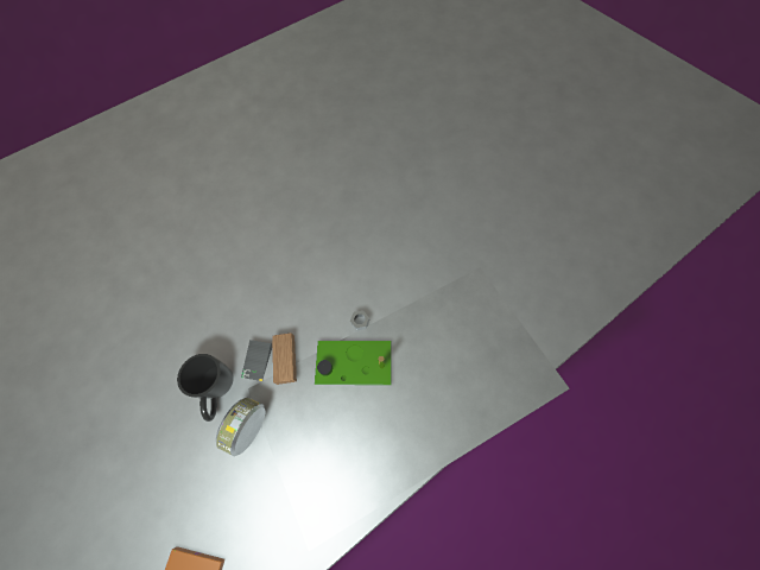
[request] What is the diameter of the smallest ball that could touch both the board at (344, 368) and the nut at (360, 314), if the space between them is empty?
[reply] roughly 2.2 centimeters
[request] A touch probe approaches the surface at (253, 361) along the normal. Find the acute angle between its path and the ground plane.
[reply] roughly 78°
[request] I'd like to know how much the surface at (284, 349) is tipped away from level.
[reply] roughly 0°
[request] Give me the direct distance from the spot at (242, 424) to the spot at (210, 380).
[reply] roughly 15.1 centimeters
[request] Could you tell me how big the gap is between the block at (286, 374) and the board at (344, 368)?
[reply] roughly 3.4 centimeters
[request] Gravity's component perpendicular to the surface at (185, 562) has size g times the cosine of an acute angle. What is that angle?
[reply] roughly 0°
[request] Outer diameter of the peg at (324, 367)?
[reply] roughly 2.5 centimeters
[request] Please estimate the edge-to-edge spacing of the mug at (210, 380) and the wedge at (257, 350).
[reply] roughly 1.4 centimeters
